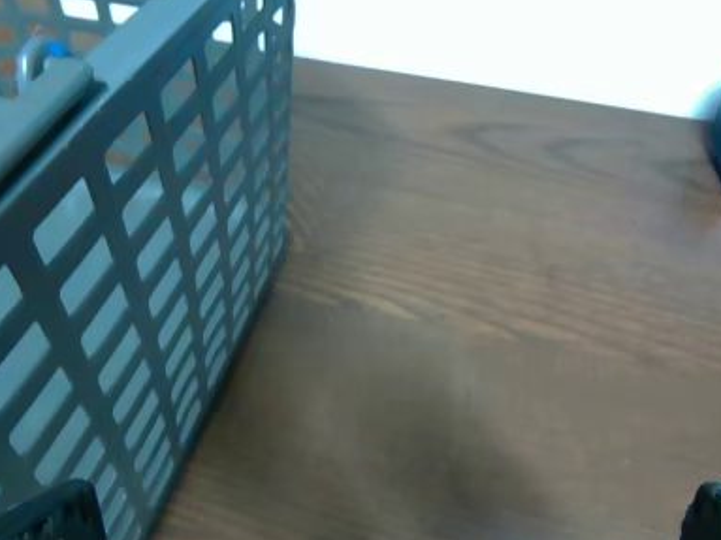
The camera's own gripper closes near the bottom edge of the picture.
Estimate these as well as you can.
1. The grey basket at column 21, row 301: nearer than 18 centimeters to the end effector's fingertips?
yes
